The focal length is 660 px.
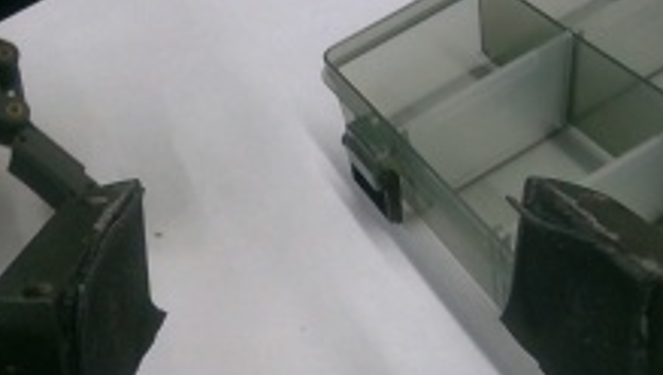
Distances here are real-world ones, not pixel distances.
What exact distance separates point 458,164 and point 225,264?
89 mm

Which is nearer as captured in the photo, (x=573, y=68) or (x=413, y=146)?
(x=413, y=146)

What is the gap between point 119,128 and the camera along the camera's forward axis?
30.2 centimetres

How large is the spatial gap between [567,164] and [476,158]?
31 mm

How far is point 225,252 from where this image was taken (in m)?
0.24

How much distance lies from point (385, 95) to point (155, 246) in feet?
0.35

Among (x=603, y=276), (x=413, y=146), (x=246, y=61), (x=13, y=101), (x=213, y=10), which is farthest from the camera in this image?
(x=213, y=10)

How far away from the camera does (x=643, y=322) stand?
7.6cm

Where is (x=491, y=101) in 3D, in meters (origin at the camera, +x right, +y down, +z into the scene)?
(0.050, -0.027, 0.213)

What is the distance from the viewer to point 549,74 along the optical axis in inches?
8.56

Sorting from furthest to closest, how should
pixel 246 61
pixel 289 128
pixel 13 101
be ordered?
pixel 246 61
pixel 289 128
pixel 13 101

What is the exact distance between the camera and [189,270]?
0.24 m

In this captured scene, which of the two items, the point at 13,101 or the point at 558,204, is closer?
the point at 558,204

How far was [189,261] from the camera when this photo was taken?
0.24m

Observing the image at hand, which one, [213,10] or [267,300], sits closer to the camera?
[267,300]

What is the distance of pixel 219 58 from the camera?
317 millimetres

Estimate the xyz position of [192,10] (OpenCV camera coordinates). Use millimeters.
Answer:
(-73, -92, 348)

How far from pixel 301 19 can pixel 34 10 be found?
0.18m

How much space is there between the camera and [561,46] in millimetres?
212

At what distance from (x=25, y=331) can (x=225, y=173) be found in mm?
202

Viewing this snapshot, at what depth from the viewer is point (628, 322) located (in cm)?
7.8

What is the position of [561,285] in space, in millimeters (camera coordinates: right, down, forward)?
(31, 13, 90)

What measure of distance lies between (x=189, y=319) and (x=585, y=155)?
0.15m
